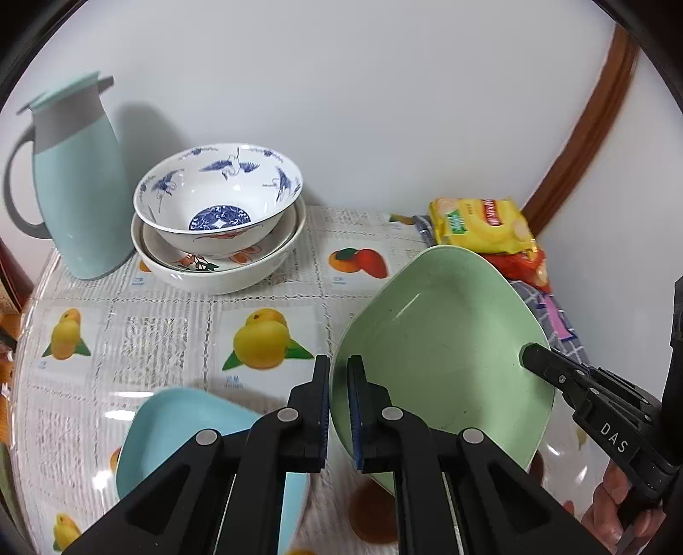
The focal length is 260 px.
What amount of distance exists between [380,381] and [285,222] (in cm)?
20.0

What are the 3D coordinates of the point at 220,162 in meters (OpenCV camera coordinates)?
(-0.148, -0.171, 0.277)

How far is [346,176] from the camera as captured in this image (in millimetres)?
375

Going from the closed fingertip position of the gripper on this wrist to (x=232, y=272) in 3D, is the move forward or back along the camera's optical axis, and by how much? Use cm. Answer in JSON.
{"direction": "forward", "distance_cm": 7.5}

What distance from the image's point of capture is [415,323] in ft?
0.497

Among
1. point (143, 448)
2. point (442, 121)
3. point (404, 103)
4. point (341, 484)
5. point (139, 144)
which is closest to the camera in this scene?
point (143, 448)

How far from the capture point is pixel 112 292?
0.727 ft

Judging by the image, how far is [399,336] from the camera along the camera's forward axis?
147 millimetres

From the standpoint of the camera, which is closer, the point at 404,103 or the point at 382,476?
the point at 382,476

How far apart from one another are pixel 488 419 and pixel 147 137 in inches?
18.37

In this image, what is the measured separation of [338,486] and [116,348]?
0.251 metres

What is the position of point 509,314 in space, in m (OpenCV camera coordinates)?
(0.118, 0.012, 0.152)

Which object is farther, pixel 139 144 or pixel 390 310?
pixel 139 144

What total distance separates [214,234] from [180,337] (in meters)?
0.111

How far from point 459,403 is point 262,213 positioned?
284 millimetres

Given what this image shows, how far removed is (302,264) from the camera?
1.039 ft

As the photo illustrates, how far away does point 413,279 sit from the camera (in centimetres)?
14.8

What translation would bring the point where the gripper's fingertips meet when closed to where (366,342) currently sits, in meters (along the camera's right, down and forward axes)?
(0.016, -0.011, 0.008)

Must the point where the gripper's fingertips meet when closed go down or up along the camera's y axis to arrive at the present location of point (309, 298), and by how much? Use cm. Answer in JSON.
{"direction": "up", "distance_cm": 3.4}

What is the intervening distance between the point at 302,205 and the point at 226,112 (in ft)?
0.553

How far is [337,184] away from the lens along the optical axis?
1.259 ft

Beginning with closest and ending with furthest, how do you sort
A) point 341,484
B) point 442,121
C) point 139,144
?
point 341,484 → point 139,144 → point 442,121

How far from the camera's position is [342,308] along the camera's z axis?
0.960 ft

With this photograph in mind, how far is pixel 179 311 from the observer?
9.34 inches

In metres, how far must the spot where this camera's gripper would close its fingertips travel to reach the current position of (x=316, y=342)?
0.131

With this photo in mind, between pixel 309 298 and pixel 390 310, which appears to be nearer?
pixel 390 310

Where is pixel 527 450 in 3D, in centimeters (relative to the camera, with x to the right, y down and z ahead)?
(12.0, 9.6, 11.1)
